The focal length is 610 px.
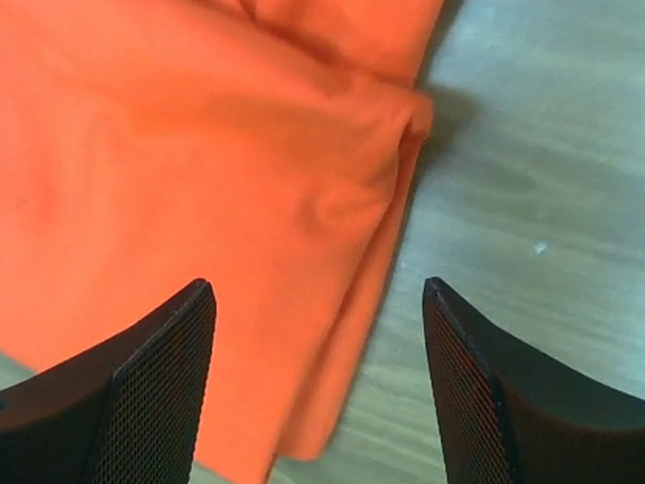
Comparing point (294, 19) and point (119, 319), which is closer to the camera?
point (294, 19)

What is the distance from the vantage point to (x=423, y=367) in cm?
22.7

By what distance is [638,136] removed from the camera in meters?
0.175

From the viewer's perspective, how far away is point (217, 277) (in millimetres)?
224

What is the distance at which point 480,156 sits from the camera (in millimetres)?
196

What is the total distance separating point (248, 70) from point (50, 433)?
12.9cm

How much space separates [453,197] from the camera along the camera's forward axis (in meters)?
0.204

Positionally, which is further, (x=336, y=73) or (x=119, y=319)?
(x=119, y=319)

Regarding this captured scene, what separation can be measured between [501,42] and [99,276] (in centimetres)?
17.4

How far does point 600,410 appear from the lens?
0.070m

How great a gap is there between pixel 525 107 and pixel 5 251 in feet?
0.707

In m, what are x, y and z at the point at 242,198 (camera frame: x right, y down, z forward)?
(-0.027, -0.015, 0.208)

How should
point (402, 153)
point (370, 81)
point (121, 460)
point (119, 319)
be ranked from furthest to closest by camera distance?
point (119, 319) → point (402, 153) → point (370, 81) → point (121, 460)

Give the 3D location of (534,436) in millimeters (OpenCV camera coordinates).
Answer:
(22, 21, 65)

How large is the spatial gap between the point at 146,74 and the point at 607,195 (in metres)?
0.152

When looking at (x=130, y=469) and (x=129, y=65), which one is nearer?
(x=130, y=469)

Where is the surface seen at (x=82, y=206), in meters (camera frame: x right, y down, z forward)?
(-0.093, -0.014, 0.237)

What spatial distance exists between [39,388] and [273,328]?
0.466 feet

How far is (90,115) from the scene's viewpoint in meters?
0.221

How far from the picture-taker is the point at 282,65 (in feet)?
0.563

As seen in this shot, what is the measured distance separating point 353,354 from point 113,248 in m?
0.101

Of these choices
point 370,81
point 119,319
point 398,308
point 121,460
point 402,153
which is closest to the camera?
point 121,460

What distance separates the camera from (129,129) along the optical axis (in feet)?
0.706
